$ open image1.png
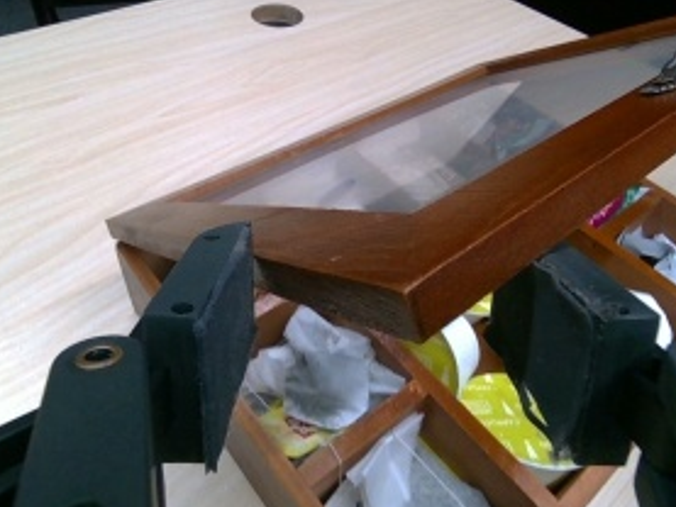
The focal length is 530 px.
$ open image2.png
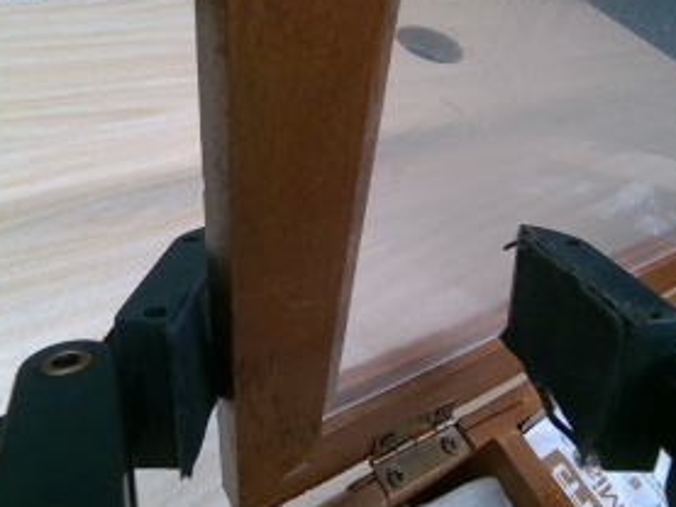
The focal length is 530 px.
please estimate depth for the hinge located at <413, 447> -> 109 millimetres
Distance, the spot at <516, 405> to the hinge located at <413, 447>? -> 34 millimetres
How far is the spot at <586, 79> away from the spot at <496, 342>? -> 56 millimetres
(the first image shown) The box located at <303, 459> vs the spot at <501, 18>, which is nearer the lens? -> the box located at <303, 459>
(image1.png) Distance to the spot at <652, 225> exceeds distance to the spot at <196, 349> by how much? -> 231 millimetres
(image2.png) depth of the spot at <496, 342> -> 116 millimetres
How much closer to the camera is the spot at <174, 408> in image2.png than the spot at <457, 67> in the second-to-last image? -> 396 millimetres
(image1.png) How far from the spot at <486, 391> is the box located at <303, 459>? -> 87 millimetres
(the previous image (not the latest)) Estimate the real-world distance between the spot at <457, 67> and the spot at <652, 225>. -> 234 millimetres
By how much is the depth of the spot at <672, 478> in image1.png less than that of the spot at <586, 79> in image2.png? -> 24 millimetres
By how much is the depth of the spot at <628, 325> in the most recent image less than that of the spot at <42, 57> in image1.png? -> 342 millimetres
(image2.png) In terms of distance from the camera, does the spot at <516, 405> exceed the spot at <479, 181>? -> yep
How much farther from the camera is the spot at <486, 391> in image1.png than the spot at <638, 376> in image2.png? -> 155 millimetres
